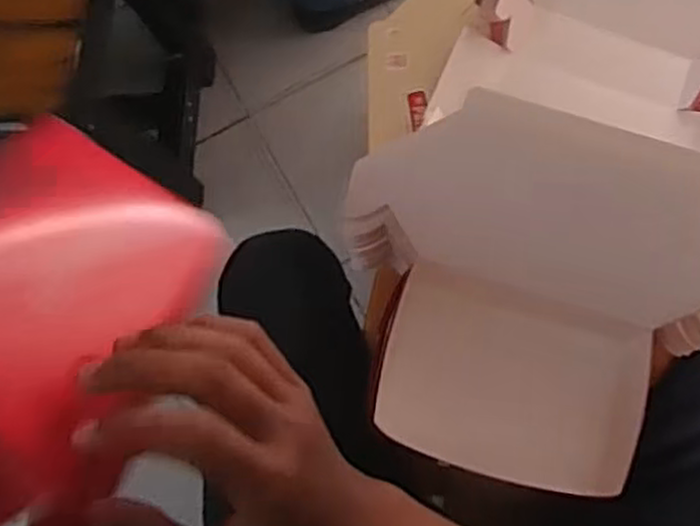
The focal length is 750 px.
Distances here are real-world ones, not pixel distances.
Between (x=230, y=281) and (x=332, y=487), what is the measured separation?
1.537 ft

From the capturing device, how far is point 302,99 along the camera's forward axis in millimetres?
1228

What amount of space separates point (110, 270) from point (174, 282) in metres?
0.040

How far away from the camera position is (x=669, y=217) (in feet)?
1.550

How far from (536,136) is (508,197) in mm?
45

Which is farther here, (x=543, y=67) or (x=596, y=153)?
(x=543, y=67)

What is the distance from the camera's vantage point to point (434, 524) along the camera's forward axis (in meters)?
0.386

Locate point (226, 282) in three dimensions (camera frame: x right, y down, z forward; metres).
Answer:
(-0.124, 0.018, 0.789)

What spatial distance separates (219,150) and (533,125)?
758mm

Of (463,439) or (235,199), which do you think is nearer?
(463,439)

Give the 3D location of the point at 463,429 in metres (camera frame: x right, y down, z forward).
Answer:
(0.075, 0.109, 0.502)

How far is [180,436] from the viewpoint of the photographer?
0.288 meters

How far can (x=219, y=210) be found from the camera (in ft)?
3.712

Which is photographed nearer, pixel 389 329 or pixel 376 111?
pixel 389 329

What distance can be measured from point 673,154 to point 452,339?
189 mm

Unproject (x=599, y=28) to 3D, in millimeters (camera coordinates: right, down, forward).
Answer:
(246, -232, 708)

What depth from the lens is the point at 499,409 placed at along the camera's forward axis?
19.91 inches

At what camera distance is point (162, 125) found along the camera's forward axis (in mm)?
1071

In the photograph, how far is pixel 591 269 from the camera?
49.9 centimetres

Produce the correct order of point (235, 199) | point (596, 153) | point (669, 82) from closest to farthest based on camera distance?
point (596, 153) < point (669, 82) < point (235, 199)

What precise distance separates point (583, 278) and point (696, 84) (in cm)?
31.0

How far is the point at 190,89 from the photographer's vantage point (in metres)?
1.089

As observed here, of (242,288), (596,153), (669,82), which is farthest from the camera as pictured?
(242,288)
